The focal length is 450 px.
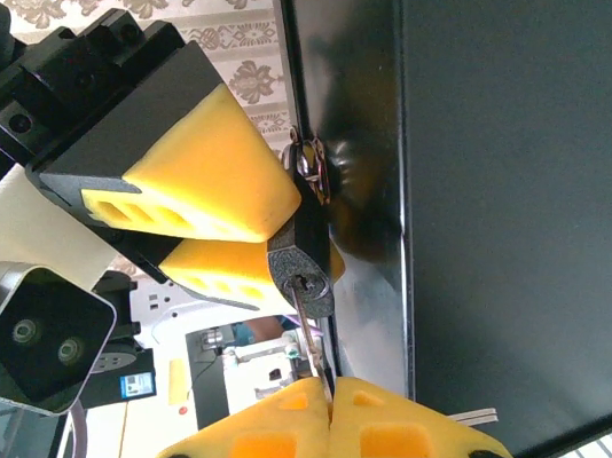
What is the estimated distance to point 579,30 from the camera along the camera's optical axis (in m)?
0.085

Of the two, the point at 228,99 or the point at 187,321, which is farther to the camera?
the point at 187,321

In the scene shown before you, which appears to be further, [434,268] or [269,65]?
[269,65]

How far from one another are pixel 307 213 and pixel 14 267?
0.102 m

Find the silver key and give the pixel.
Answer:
(313,356)

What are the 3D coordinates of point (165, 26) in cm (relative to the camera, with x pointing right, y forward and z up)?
(-4.7, 15.2, 6.8)

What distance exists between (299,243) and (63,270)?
0.343 feet

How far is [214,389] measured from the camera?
1.135 meters

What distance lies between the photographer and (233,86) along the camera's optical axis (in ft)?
2.335

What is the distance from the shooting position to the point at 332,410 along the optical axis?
2.98 inches

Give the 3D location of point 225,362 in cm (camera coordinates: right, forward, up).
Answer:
(-20.9, 116.8, -34.7)

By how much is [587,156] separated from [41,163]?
151 millimetres

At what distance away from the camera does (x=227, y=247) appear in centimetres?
15.1

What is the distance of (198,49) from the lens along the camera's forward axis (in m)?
0.131

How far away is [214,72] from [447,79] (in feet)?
0.205

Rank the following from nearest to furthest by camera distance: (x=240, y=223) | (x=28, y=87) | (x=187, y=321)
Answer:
(x=240, y=223), (x=28, y=87), (x=187, y=321)

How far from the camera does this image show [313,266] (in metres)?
0.106

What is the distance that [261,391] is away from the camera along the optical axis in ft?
11.349
